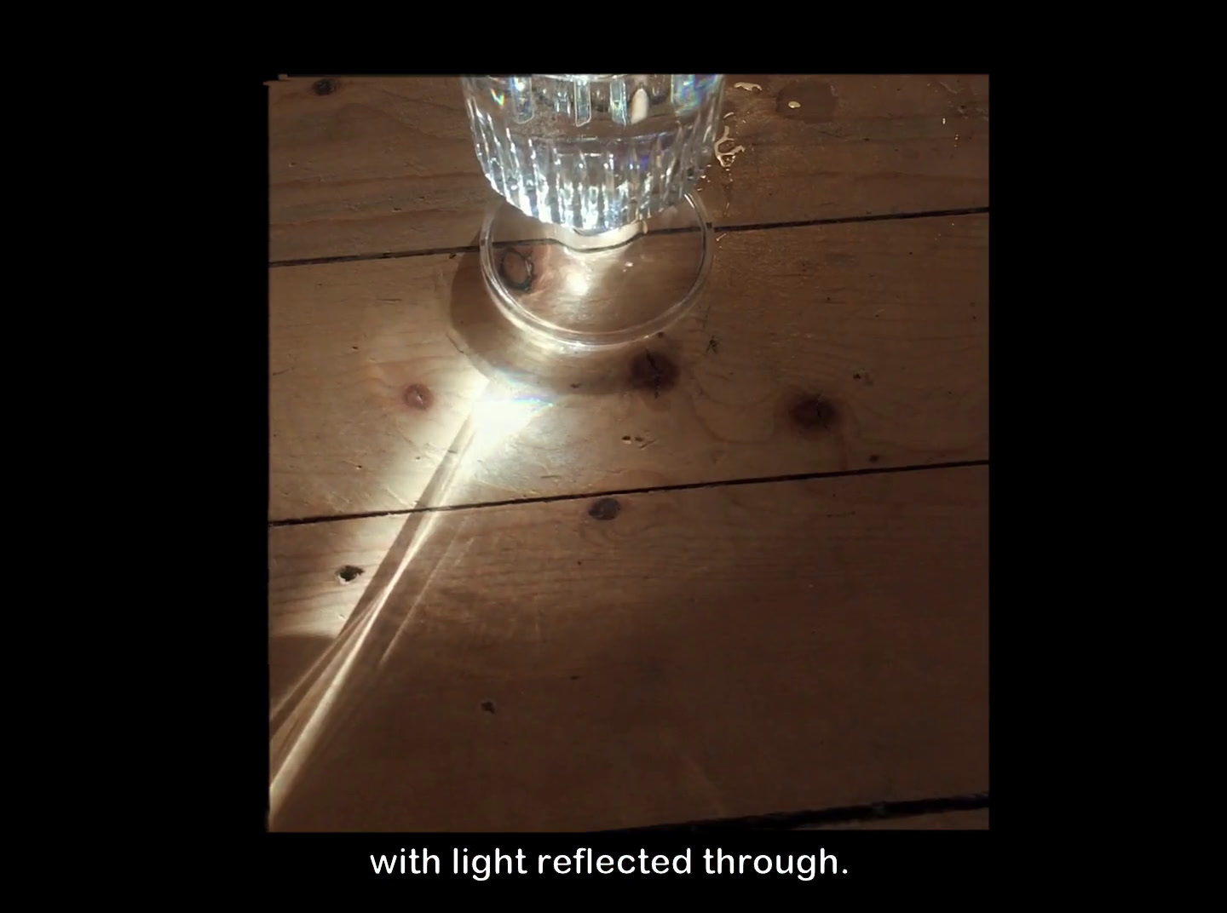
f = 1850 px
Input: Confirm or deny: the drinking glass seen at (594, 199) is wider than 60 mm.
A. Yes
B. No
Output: A
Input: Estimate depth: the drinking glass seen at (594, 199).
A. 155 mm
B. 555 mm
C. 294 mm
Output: B
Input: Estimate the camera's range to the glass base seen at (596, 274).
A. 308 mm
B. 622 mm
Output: B
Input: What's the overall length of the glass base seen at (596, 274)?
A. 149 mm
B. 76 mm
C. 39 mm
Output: B
